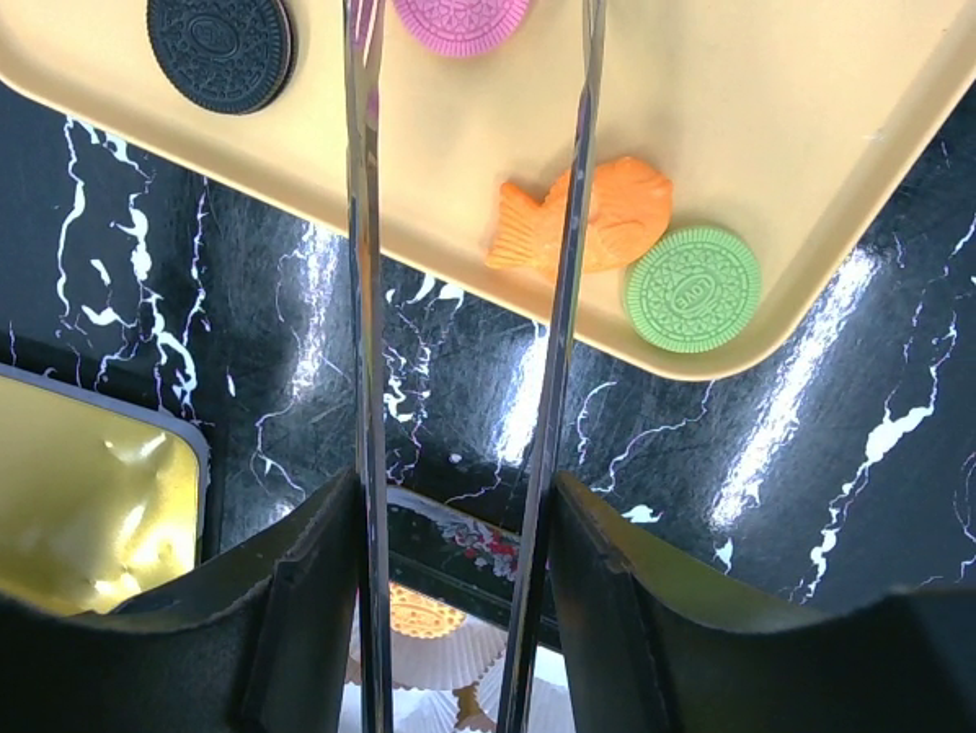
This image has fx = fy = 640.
Considering the location of the black disc at pixel column 222, row 49, what displacement along the camera's left/right, up/down and forward/back would the green disc at pixel column 691, row 294 need to reach it?
[a] 6.1 inches right; 3.0 inches up; 0.5 inches back
[b] 6.1 inches right; 3.0 inches down; 0.5 inches back
[c] 6.1 inches left; 3.0 inches up; 0.5 inches back
[d] 6.1 inches left; 3.0 inches down; 0.5 inches back
[c] 6.1 inches left; 3.0 inches up; 0.5 inches back
Based on the photo, which is farther from the gripper's fingertips: the paper cup at pixel column 549, row 730 or the pink cookie at pixel column 456, row 28?
[a] the paper cup
[b] the pink cookie
[a] the paper cup
Based on the image, should the gripper go left or right to approach the orange fish at pixel column 629, row 211?
[a] right
[b] left
[a] right
Picture-wise, does getting the pink cookie at pixel column 456, row 28 to the orange fish at pixel column 629, row 211 require moving it down or up?
[a] up
[b] down
[b] down
If the gripper were moved 2 inches forward, would its fingertips pass beyond the orange fish at pixel column 629, row 211?
[a] No
[b] Yes
[a] No
